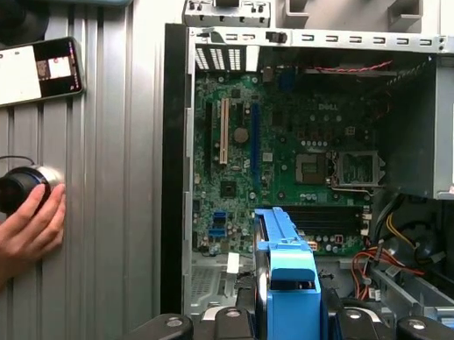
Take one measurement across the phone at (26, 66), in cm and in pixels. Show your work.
Actual span ≈ 7.5 cm
Opposite edges: (23, 46), (32, 101)
Apparent span = √((32 − 23)² + (101 − 46)²) = 56 px
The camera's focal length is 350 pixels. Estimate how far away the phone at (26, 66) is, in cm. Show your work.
Depth = focal length × actual span / apparent span = 350 × 7.5 / 56 = 46.9 cm
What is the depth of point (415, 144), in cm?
37.3
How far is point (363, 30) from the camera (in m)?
0.485
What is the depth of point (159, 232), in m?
0.479
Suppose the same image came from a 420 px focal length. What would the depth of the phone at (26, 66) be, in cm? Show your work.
Depth = focal length × actual span / apparent span = 420 × 7.5 / 56 = 56.2 cm
